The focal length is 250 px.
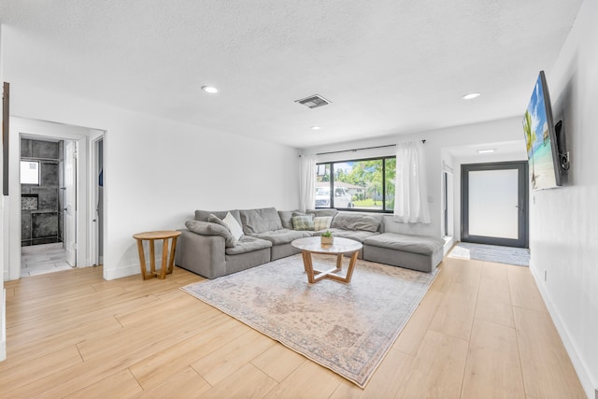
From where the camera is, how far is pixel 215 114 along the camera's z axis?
3.79 metres

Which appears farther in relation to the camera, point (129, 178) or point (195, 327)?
point (129, 178)

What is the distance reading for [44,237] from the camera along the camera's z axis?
18.2 feet

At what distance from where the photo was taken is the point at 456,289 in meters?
3.14

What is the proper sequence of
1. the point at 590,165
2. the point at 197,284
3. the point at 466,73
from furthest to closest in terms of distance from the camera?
the point at 197,284 → the point at 466,73 → the point at 590,165

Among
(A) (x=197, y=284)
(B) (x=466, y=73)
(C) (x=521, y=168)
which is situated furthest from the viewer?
(C) (x=521, y=168)

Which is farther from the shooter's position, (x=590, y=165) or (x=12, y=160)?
(x=12, y=160)

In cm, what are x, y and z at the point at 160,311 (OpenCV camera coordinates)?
(-143, 115, 255)

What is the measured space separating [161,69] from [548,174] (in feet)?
11.6

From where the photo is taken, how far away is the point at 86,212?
13.5 ft

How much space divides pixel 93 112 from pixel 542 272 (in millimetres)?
5979

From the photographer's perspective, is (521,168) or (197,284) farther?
(521,168)

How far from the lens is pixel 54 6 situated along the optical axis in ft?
5.33

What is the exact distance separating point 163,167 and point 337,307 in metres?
3.37

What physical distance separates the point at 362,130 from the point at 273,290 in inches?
130

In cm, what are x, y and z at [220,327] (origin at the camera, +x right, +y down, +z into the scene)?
(-72, 117, 227)

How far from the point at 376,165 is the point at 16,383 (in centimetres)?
571

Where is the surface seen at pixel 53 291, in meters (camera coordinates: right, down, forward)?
(-2.99, 1.11, 3.02)

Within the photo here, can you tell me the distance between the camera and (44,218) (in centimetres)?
558

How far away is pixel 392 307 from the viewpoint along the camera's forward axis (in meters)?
2.61

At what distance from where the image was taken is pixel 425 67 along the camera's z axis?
7.77 feet

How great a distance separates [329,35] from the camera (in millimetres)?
1881

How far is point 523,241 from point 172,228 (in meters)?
7.08
